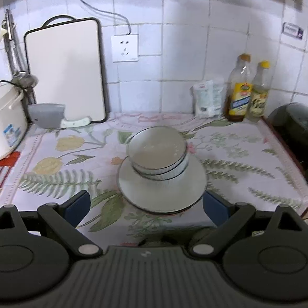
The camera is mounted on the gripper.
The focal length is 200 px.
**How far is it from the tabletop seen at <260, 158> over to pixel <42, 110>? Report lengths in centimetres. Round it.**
78 centimetres

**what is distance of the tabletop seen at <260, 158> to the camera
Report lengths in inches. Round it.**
22 inches

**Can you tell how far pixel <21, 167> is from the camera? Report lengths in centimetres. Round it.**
51 centimetres

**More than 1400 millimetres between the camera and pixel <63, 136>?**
no

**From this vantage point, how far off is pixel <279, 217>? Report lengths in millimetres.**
75 millimetres

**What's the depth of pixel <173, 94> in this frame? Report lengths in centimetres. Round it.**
70 centimetres

